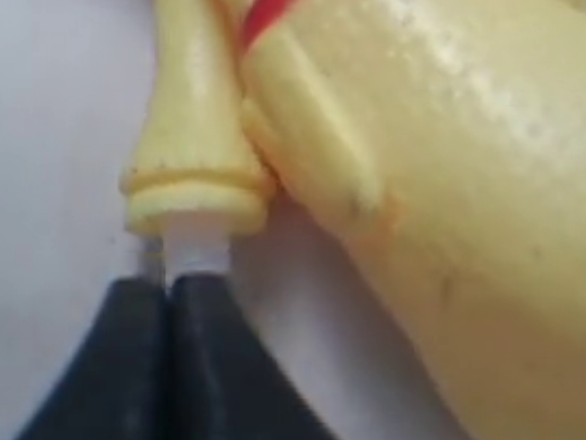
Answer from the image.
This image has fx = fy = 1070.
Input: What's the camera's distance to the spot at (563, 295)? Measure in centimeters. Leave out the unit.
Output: 22.1
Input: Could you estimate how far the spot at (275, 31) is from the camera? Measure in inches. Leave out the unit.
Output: 9.9
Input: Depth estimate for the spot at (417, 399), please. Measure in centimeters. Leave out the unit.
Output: 29.1
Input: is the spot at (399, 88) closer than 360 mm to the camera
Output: yep
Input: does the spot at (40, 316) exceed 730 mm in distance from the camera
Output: nope
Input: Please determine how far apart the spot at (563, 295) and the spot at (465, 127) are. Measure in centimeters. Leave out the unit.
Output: 3.8
